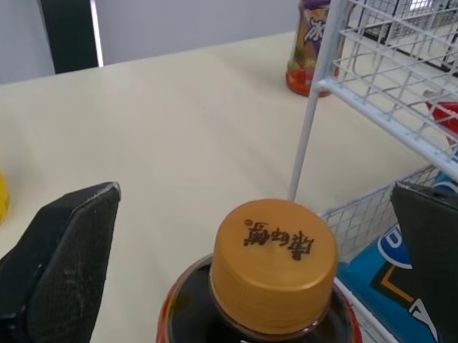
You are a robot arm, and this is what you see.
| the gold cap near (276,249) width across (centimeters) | 2.8 |
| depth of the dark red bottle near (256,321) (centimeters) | 9.0 |
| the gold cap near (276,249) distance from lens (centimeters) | 9.2 |
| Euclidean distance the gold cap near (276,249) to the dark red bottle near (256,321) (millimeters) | 17 |
